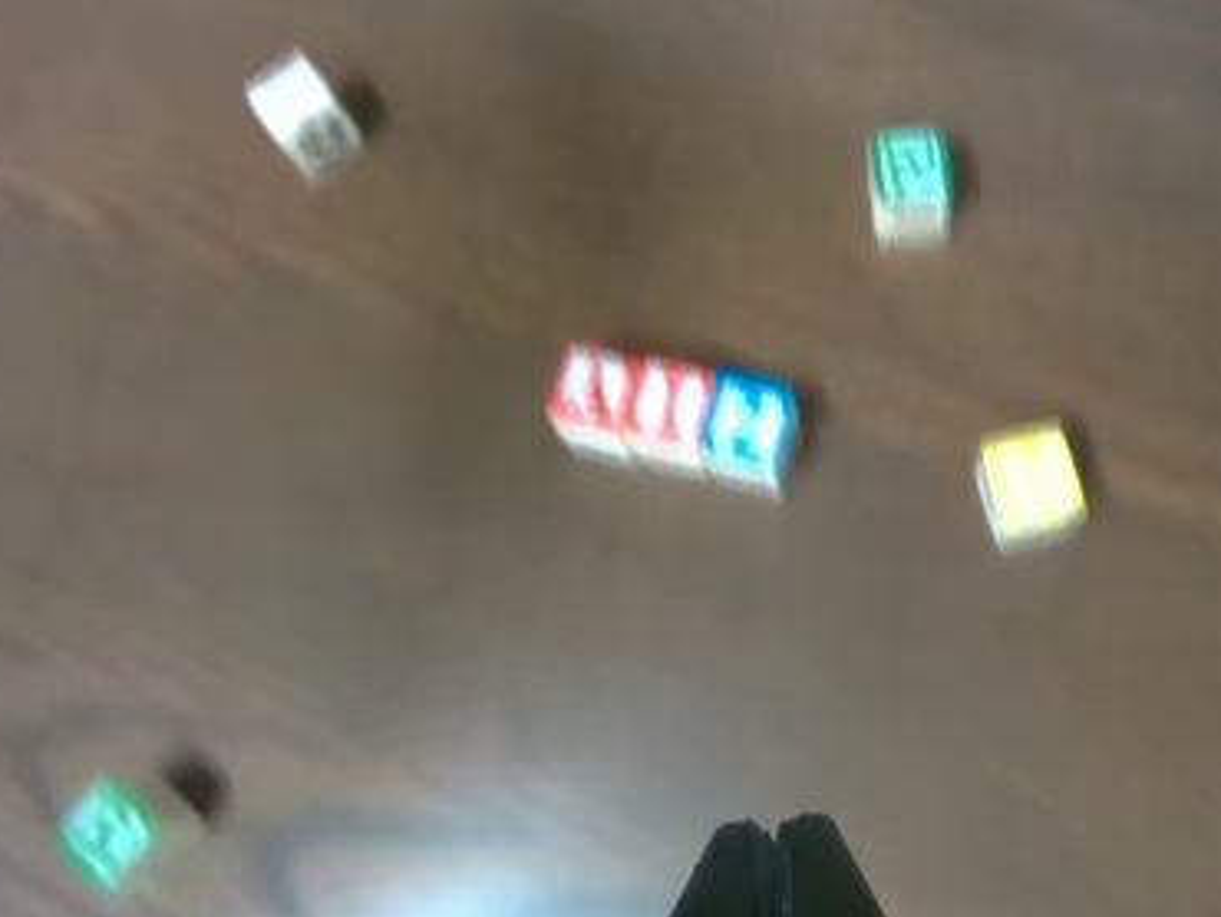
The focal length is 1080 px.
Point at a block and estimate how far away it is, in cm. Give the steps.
Location: (1027, 483)
Edges: (981, 500), (1075, 468)
Apparent span = √((1075 - 981)² + (500 - 468)²) = 99 px
Real span ≈ 3.5 cm
Distance from the camera = focal length · real span / apparent span = 1080 · 3.5 / 99 = 38.2 cm
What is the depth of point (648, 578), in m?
0.417
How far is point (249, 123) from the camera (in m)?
0.495
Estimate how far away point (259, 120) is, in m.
0.495
